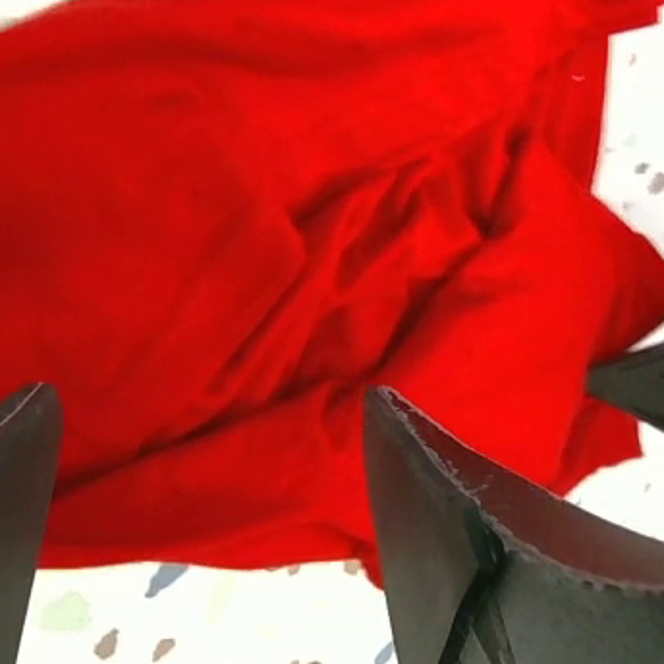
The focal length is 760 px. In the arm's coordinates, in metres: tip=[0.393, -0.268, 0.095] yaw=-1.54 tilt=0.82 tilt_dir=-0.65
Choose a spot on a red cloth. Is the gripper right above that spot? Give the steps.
Red cloth: at (273, 176)
Spot straight below the gripper: (68, 312)
Gap right in the picture ≈ 0.068 m
Gap up in the picture ≈ 0.033 m
Picture right, in the arm's axes = (cos(yaw), sin(yaw)) = (cos(-1.54), sin(-1.54)) = (0.031, -1.000)
Picture up, in the arm's axes = (-sin(yaw), cos(yaw)) = (1.000, 0.031)
Move = gap right * picture right + gap up * picture up = 0.068 * (0.031, -1.000) + 0.033 * (1.000, 0.031) = (0.035, -0.067) m
New position = tip + move = (0.393, -0.268) + (0.035, -0.067) = (0.428, -0.335) m
Length of the move = sqrt(0.035^2 + (-0.067)^2) = 0.076 m
Lined up (within 0.02 m)? 0.076 >= 0.02, so no
